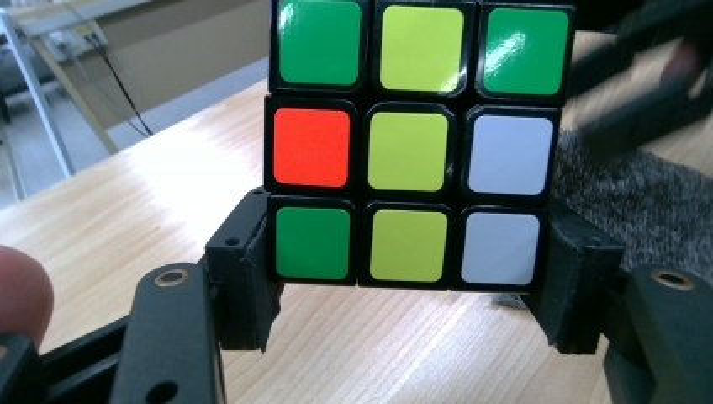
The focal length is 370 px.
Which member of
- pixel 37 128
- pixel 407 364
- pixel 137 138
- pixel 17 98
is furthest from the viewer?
pixel 17 98

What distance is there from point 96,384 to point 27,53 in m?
1.72

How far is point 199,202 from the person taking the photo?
319 millimetres

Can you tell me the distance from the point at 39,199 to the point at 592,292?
48.5cm

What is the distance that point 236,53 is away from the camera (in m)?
1.59

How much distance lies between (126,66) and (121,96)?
11.2cm

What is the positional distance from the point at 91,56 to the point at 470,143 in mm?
1573

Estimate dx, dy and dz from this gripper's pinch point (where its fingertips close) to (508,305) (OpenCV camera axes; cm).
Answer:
(7.1, 4.7, 7.9)

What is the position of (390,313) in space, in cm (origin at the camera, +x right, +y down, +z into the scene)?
(1.9, 6.2, 20.2)

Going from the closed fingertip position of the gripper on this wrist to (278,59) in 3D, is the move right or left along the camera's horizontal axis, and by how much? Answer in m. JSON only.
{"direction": "left", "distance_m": 0.026}

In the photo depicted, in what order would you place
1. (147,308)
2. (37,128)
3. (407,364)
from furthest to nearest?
(37,128), (407,364), (147,308)

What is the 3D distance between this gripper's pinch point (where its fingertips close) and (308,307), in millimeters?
122

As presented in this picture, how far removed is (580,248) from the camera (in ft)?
0.23

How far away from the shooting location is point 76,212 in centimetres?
34.5

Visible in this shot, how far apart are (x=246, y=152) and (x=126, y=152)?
0.548 feet

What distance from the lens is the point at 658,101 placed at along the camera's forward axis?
0.14m

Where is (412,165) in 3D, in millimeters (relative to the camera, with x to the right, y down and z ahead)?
(12, -8, 79)

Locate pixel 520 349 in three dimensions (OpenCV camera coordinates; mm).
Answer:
(79, 71, 175)

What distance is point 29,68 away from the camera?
131.0 centimetres

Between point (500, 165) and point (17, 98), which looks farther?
point (17, 98)

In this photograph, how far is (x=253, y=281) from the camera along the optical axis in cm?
7.5

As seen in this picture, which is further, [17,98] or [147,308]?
[17,98]

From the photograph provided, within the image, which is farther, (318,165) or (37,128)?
(37,128)

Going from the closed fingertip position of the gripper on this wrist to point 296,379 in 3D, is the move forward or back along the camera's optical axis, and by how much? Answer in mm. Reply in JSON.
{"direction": "forward", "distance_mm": 71}

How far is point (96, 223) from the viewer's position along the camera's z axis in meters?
0.33

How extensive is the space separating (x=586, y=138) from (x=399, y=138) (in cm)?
11.3

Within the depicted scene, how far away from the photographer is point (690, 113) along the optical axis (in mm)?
136
